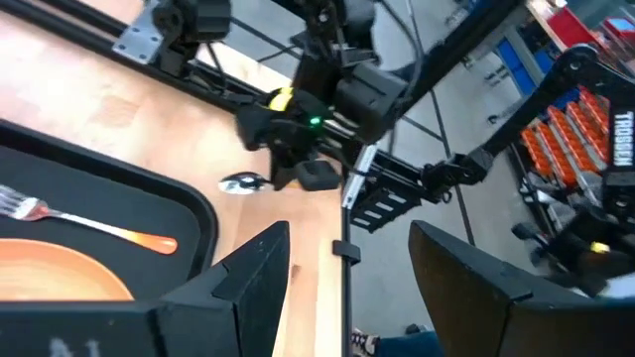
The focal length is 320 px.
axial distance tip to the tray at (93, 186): 27 centimeters
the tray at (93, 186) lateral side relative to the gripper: left
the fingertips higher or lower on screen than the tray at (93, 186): lower
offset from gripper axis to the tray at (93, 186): left 29 centimeters, then down 8 centimeters
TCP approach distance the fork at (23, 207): 21 centimeters
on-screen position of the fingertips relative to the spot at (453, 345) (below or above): above
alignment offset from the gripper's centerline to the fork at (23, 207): left 33 centimeters, then down 9 centimeters
